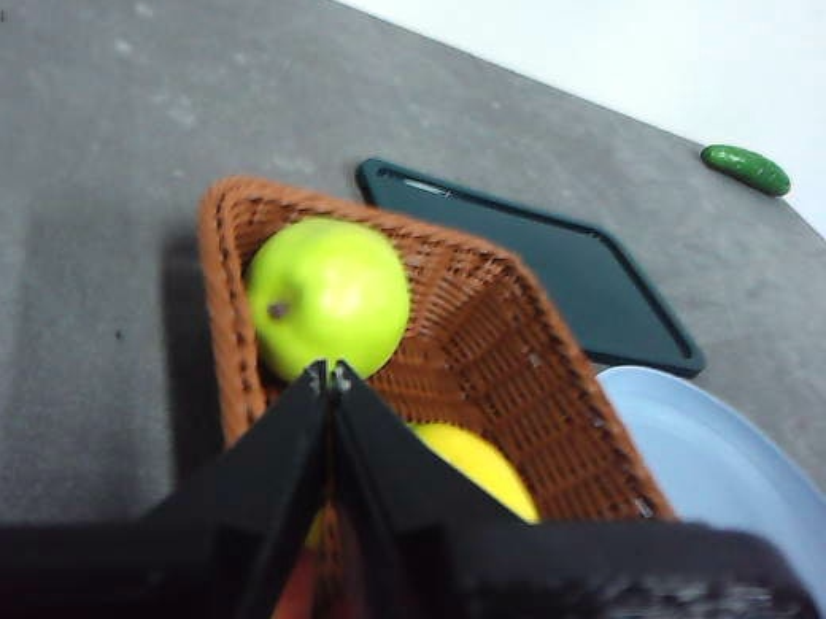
**Question:** which way in the cam pic up or down so the jaws face the plate at (725, 476)
Reply in plain English.
**Answer:** I'd say down.

**Question:** Which one are the fingertips closer to: the brown wicker basket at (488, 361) or the lemon at (456, 445)? Reply in plain English.
**Answer:** That's the lemon.

**Question:** How far laterally do the gripper fingers have to travel to be aligned with the plate at (725, 476), in millimetres? Reply in plain English.
**Answer:** Something like 247 mm to the right.

**Question:** Quick sanity check: is the green apple at (326, 281) closer than 300 mm to the end effector tips? (yes/no)
**Answer:** Yes.

**Question:** How far is it, along the gripper's heading, from the fingertips to the plate at (725, 476), in millimetres? Reply in plain English.
**Answer:** Something like 257 mm.

